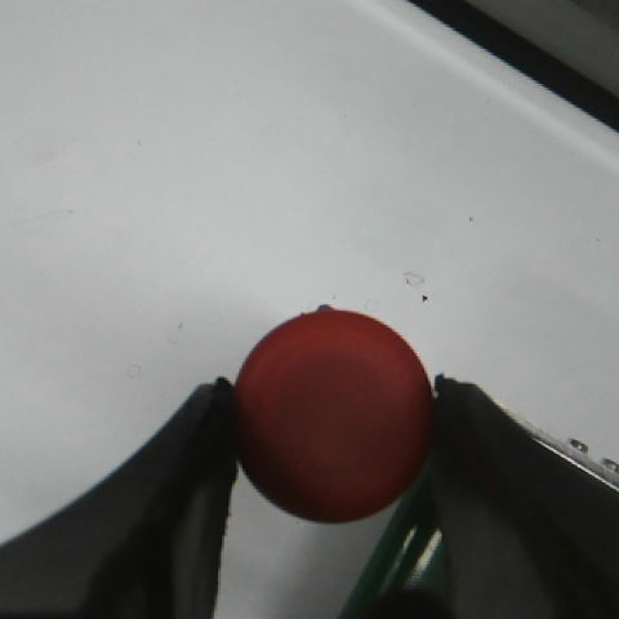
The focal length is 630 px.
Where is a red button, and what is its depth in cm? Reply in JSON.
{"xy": [334, 396], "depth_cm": 11.8}
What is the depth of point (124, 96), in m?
0.284
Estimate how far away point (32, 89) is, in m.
0.279
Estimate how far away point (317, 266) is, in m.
0.282
